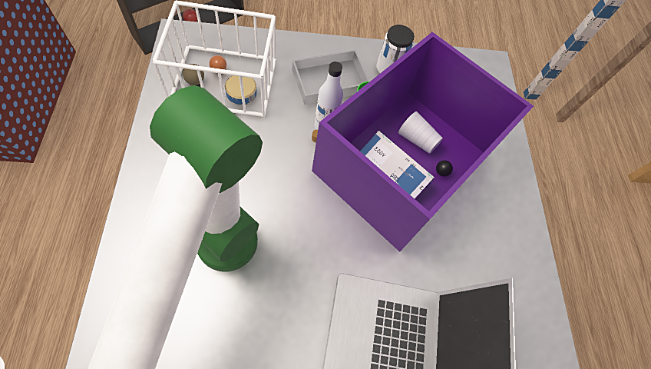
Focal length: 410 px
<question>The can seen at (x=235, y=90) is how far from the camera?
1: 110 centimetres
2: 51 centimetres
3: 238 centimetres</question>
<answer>1</answer>
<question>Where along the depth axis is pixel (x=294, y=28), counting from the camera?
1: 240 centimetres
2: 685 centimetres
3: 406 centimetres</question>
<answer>1</answer>
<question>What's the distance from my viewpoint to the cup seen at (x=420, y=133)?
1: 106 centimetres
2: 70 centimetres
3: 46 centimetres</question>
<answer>1</answer>
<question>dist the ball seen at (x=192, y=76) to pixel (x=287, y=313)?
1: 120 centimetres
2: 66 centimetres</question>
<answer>2</answer>
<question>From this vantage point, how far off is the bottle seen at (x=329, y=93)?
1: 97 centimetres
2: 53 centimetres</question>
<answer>1</answer>
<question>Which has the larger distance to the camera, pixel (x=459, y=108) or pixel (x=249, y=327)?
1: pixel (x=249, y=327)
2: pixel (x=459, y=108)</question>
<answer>2</answer>
